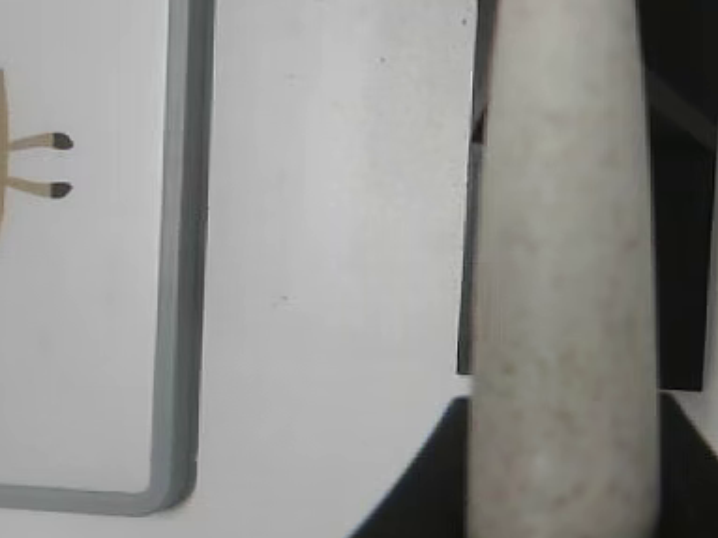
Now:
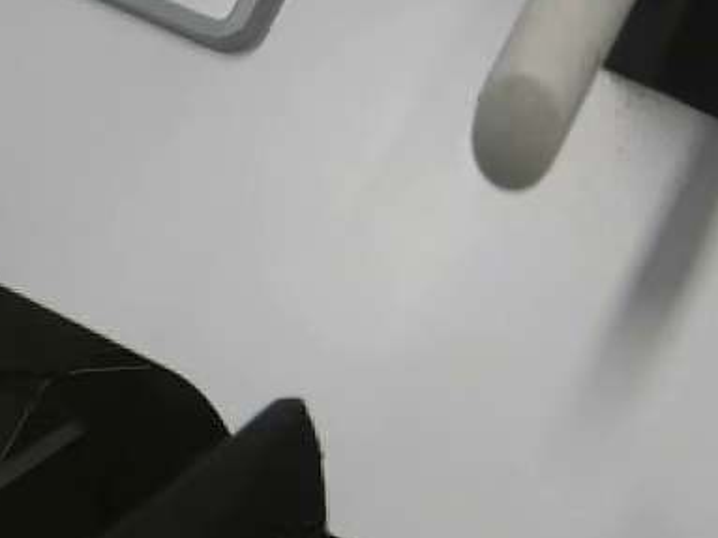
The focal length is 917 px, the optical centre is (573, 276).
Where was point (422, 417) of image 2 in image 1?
out of view
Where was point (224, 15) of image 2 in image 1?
[145, 487]
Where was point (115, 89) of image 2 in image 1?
out of view
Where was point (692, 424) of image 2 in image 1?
out of view
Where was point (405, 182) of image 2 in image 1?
out of view
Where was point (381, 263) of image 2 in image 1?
out of view
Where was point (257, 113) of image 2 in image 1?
out of view
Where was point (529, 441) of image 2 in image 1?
out of view
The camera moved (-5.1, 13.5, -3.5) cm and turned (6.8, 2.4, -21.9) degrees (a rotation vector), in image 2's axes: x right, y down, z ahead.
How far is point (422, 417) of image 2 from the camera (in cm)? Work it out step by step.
In image 1: out of view, so can't triangulate
Estimated depth ≈ 31.2 cm
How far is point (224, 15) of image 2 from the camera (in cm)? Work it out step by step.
In image 1: (145, 487)
Lens distortion: small
Corrected for the turn = (145, 487) rotated by (-6.8, -2.4, 21.9) degrees = (15, 415)
Disparity in y = 415 - 15 = 400 px
Pixels from centre = 415 - 276 = 139 px
Depth = (focal length × move down - pixels from centre × move ahead) / disparity = (917 × 13.5 - 139 × (-3.5)) / 400 = (12379.5 - (-486.5)) / 400 = 12866 / 400 = 32.2 cm
